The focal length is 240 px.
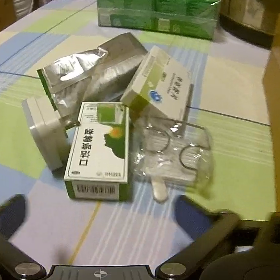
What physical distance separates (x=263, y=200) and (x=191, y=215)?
0.163 meters

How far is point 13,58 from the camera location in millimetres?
419

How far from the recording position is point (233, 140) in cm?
29.4

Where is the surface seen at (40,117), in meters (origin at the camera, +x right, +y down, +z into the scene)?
(-0.091, -0.021, 0.214)

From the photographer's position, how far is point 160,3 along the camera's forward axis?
17.94 inches

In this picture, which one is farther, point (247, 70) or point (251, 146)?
point (247, 70)

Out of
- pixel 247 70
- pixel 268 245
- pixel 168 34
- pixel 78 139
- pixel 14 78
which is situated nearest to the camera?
pixel 268 245

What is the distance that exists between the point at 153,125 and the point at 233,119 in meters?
0.129

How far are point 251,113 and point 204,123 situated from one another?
8.4 cm

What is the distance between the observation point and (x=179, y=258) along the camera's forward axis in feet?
0.207

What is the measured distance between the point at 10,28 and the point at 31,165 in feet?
1.570

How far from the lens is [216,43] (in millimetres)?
489

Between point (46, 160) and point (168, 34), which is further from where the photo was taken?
point (168, 34)

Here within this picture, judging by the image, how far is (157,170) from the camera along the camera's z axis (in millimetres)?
241

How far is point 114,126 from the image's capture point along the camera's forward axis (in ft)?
0.840

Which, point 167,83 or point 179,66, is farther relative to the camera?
point 179,66

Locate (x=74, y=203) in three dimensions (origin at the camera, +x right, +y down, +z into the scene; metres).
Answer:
(-0.060, 0.060, 0.222)

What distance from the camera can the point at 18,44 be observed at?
46.1cm

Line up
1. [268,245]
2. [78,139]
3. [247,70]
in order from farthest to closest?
[247,70] → [78,139] → [268,245]

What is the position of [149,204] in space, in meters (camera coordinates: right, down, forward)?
(0.010, 0.060, 0.227)

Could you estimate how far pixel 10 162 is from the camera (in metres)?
0.248

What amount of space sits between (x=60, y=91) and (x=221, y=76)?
0.263 metres

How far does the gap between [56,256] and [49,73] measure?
0.713 feet
